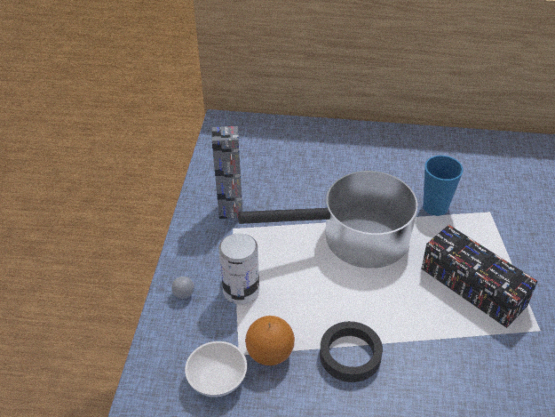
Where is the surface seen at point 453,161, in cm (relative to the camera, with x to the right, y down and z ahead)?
(34.6, -9.3, 134.0)

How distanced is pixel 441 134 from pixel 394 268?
42.8 cm

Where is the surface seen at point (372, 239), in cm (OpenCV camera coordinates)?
(17.0, 5.6, 122.2)

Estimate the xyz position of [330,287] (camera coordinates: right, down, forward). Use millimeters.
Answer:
(97, 144, 1249)

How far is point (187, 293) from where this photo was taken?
1.214m

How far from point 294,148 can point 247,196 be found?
0.184m

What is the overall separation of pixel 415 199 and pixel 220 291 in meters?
0.397

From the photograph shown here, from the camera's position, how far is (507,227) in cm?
135.4

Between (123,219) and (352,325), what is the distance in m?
1.700

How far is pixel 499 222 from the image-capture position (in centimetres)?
136.3

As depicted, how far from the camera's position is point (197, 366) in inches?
44.19

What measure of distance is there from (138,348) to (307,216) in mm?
370

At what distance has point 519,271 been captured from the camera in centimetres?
117.7

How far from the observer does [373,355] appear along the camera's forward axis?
111.8 centimetres

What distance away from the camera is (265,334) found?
1091mm

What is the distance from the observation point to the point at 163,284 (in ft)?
4.133

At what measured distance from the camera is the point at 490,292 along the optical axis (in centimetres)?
116.5

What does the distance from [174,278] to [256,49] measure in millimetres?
559
